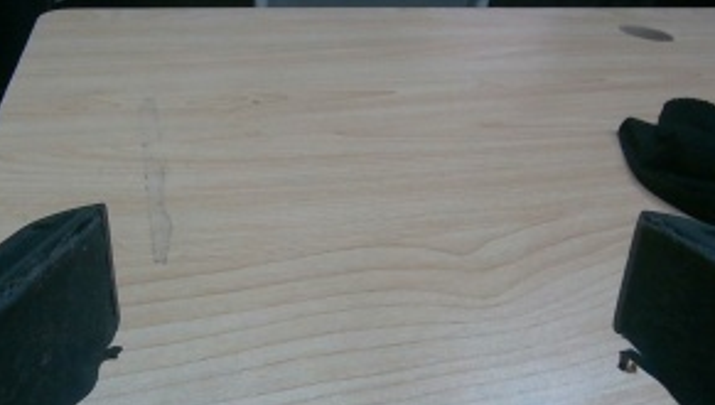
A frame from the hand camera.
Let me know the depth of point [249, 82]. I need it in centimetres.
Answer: 34.4 cm
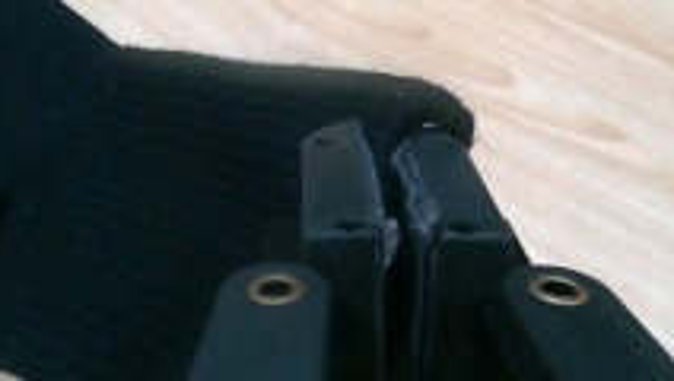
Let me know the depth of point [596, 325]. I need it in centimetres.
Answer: 6.8 cm
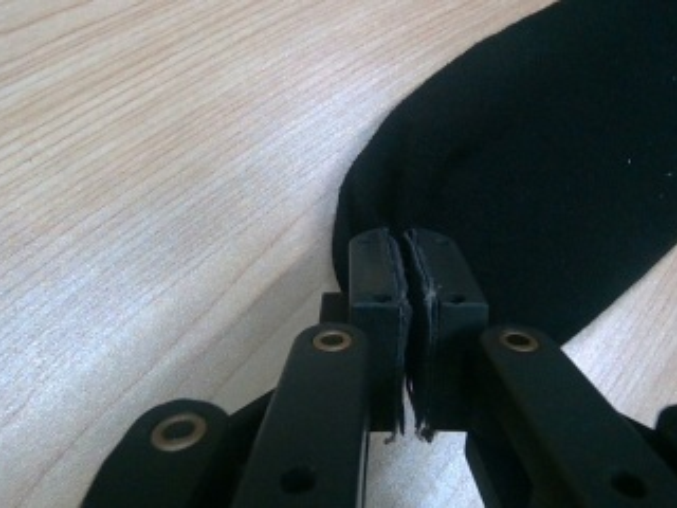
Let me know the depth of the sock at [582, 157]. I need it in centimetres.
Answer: 13.7 cm
